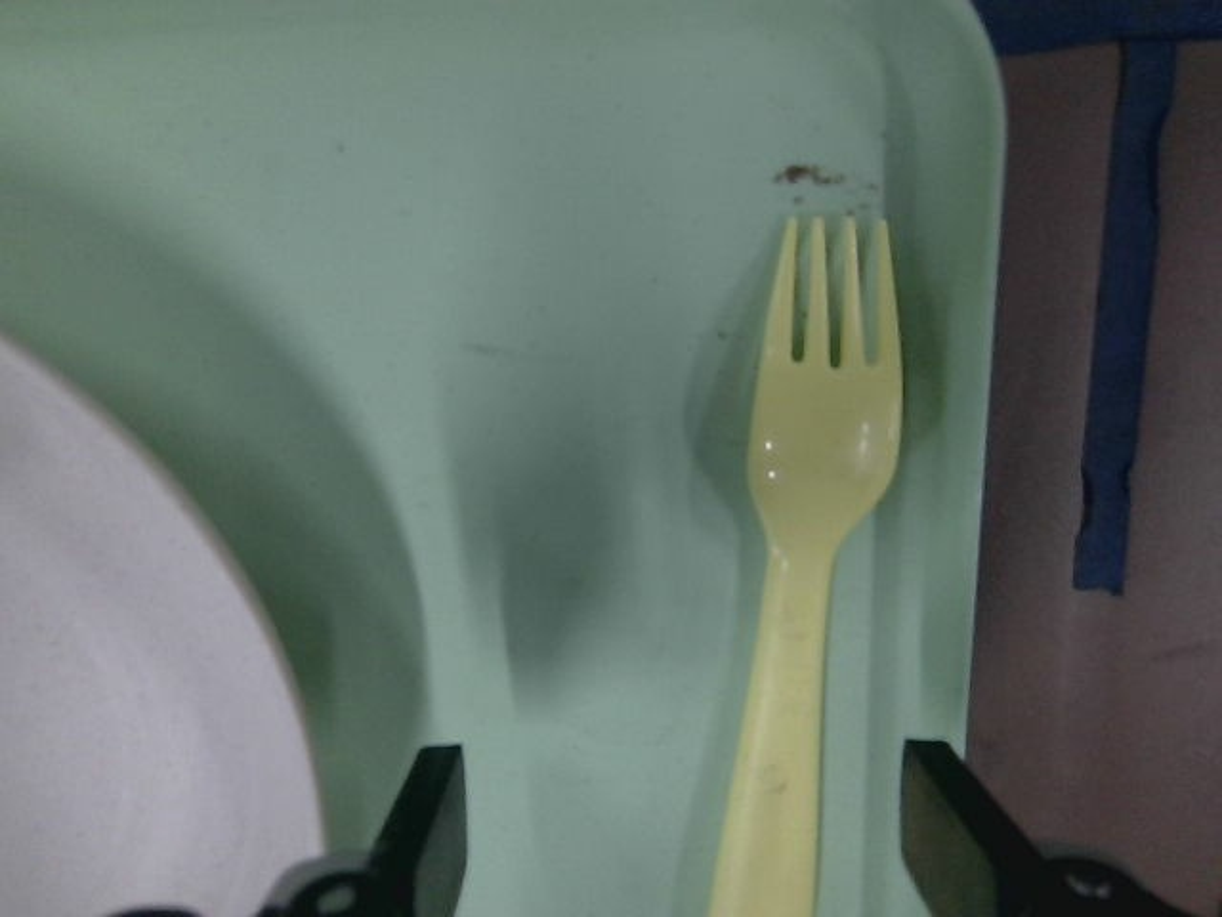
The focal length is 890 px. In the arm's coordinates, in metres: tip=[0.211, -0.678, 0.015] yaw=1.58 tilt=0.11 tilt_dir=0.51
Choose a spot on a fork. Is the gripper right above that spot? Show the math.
Fork: at (825, 419)
Where the gripper would land: (672, 742)
Gap right in the image ~ 0.027 m
Gap up in the image ~ 0.064 m
Image right, in the arm's axes = (cos(yaw), sin(yaw)) = (cos(1.58), sin(1.58)) = (-0.009, 1.000)
Image up, in the arm's axes = (-sin(yaw), cos(yaw)) = (-1.000, -0.009)
Move = gap right * image right + gap up * image up = 0.027 * (-0.009, 1.000) + 0.064 * (-1.000, -0.009) = (-0.064, 0.026) m
New position = tip + move = (0.211, -0.678) + (-0.064, 0.026) = (0.147, -0.652) m
Distance to move = sqrt((-0.064)**2 + 0.026**2) = 0.069 m
Lined up (within 0.02 m)? 0.069 >= 0.02, so no
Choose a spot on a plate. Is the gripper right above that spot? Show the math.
Plate: at (159, 778)
Where the gripper would land: (672, 742)
Gap right in the image ~ -0.098 m
Gap up in the image ~ -0.002 m
Image right, in the arm's axes = (cos(yaw), sin(yaw)) = (cos(1.58), sin(1.58)) = (-0.009, 1.000)
Image up, in the arm's axes = (-sin(yaw), cos(yaw)) = (-1.000, -0.009)
Move = gap right * image right + gap up * image up = -0.098 * (-0.009, 1.000) + (-0.002) * (-1.000, -0.009) = (0.003, -0.098) m
New position = tip + move = (0.211, -0.678) + (0.003, -0.098) = (0.214, -0.776) m
Distance to move = sqrt(0.003**2 + (-0.098)**2) = 0.098 m
Lined up (within 0.02 m)? 0.098 >= 0.02, so no
